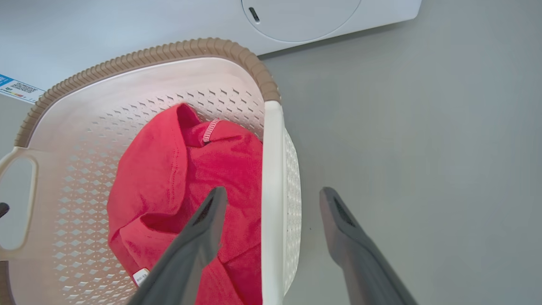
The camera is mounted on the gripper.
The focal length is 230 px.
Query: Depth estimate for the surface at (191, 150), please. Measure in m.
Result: 0.215 m
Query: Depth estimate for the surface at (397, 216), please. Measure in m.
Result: 0.224 m
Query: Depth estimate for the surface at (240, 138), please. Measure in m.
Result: 0.215 m
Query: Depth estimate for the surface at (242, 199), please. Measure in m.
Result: 0.210 m
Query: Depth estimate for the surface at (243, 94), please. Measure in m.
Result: 0.193 m
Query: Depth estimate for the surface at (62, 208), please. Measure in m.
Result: 0.226 m
